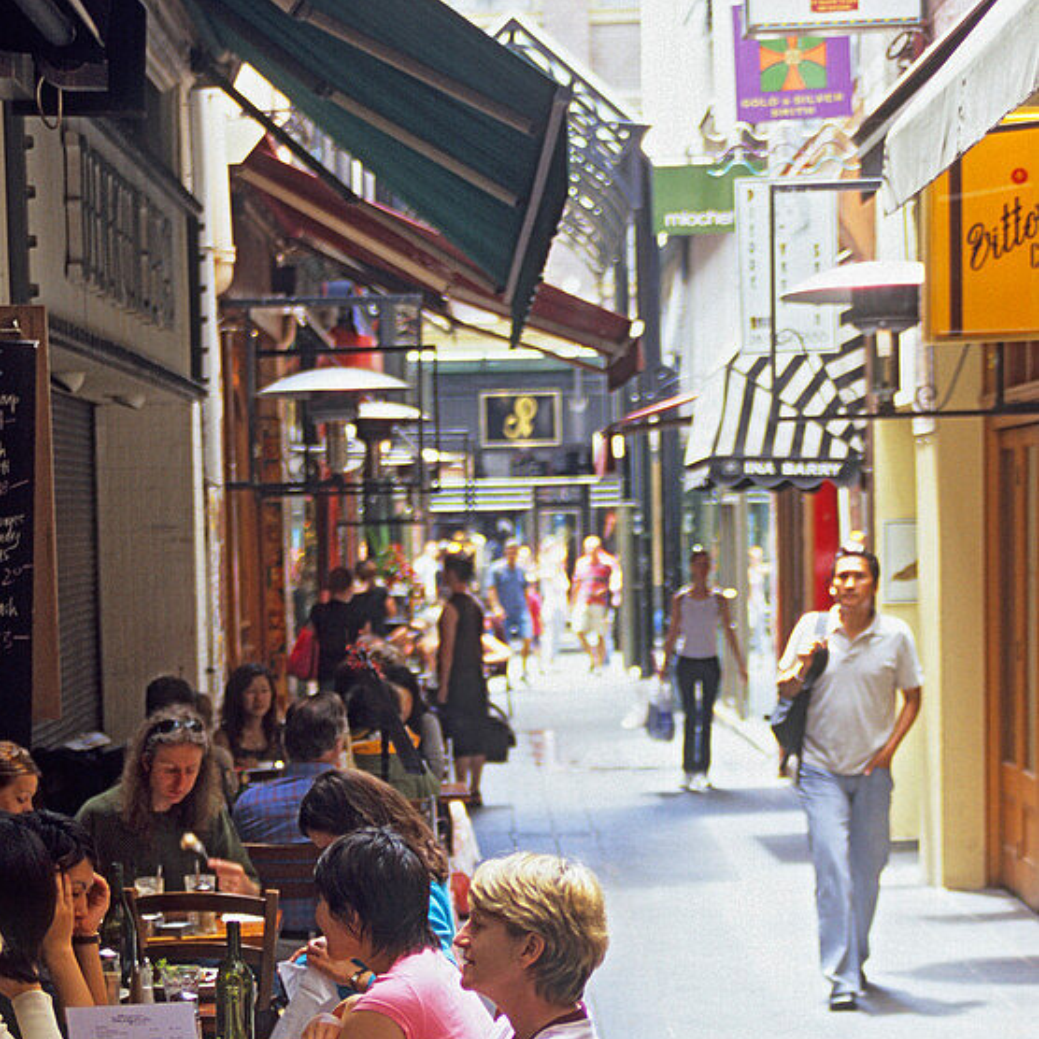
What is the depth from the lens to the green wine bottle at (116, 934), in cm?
642.6
